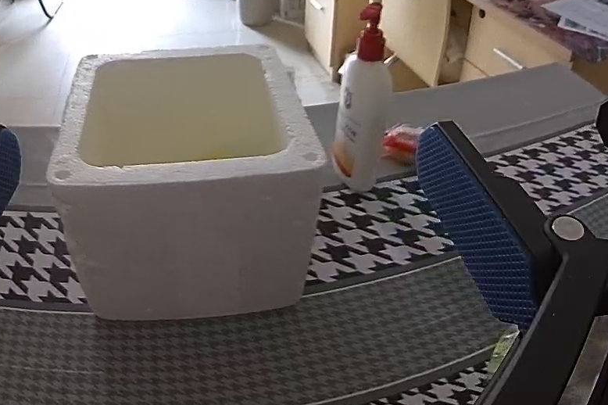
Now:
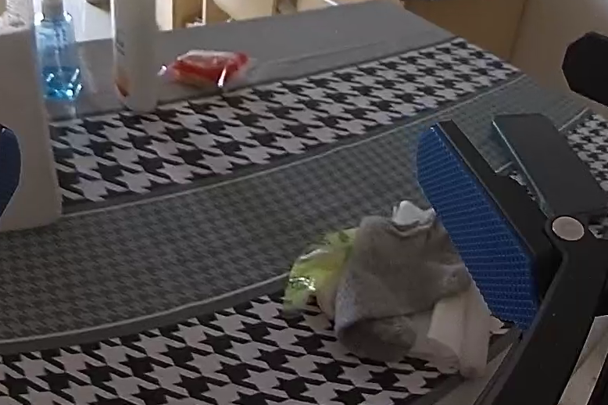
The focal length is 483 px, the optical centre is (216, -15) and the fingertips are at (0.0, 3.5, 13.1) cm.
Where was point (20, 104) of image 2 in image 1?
[301, 226]
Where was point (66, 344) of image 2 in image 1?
out of view
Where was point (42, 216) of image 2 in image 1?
[285, 301]
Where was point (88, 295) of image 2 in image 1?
[328, 371]
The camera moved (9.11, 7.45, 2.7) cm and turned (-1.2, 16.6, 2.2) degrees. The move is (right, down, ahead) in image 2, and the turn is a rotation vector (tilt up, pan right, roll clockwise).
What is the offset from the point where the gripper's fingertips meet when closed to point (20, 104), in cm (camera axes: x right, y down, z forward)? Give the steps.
Match in image 1: (301, 226)
Lens distortion: too large to triangulate
Depth ≈ 25.7 cm
Right of the camera ≈ -11.3 cm
Down from the camera ≈ 6.9 cm
From the fingertips = (right, down, depth) − fingertips = (-11.3, 6.9, 25.7) − (0.0, 3.5, 13.1) = (-11.3, 3.4, 12.6) cm
Between the fingers? no
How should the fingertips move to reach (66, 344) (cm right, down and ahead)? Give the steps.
Match in image 1: out of view, so can't triangulate
Depth ≈ 20.7 cm
Right of the camera ≈ -8.5 cm
Down from the camera ≈ 20.3 cm
From the fingertips = (right, down, depth) − fingertips = (-8.5, 20.3, 20.7) − (0.0, 3.5, 13.1) = (-8.5, 16.8, 7.6) cm
Between the fingers? no
